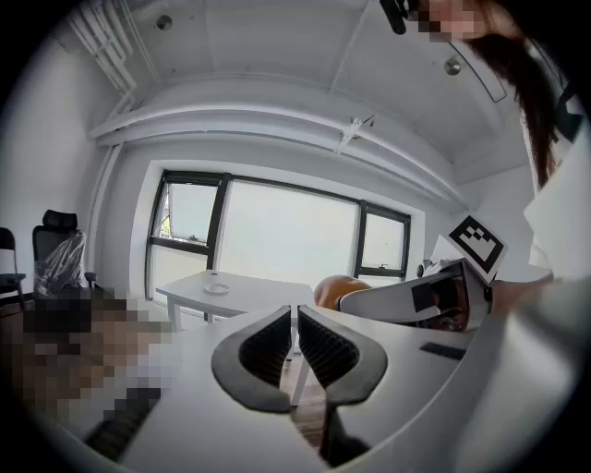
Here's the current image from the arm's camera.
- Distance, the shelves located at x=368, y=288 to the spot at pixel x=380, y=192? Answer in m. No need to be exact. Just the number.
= not in the image
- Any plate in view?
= yes
